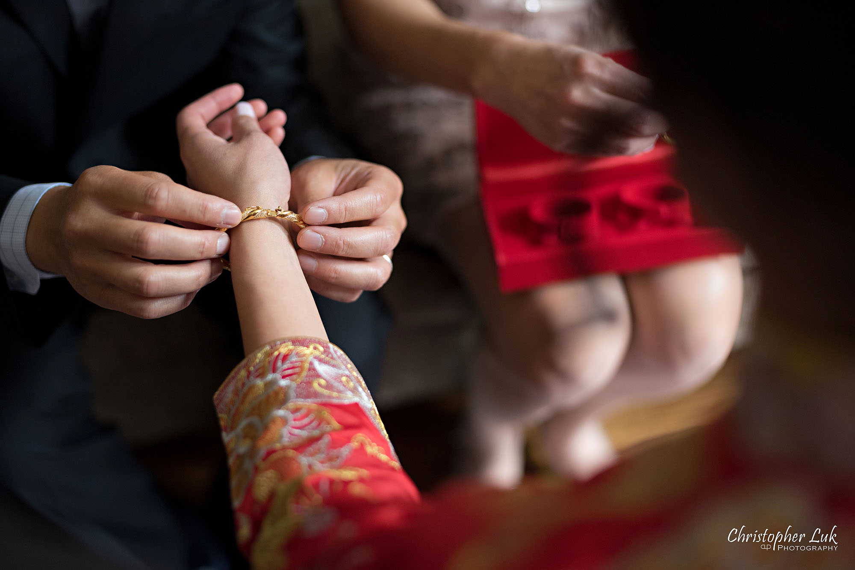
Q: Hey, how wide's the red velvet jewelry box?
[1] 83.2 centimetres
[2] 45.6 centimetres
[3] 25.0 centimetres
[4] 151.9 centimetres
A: 3
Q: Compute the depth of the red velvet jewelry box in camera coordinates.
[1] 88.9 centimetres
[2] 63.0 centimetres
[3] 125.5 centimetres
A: 2
